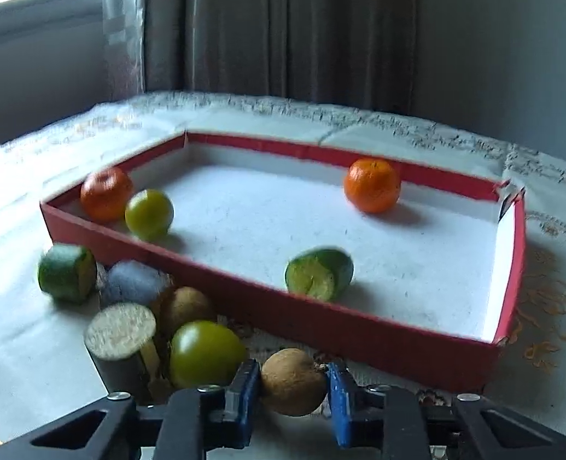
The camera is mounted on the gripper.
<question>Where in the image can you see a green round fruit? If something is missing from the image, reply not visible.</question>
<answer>(149,213)</answer>
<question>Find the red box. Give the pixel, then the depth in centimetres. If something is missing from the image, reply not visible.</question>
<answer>(351,334), 17.4cm</answer>
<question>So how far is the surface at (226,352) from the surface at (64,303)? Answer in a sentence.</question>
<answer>Going straight from the surface at (226,352) to the surface at (64,303) covers 13.1cm.</answer>
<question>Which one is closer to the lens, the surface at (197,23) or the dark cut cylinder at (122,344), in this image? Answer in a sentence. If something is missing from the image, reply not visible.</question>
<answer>Of the two, the surface at (197,23) and the dark cut cylinder at (122,344), the one nearest the camera is the dark cut cylinder at (122,344).</answer>
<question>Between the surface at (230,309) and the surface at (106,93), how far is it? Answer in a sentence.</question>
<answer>Going straight from the surface at (106,93) to the surface at (230,309) covers 88.8cm.</answer>
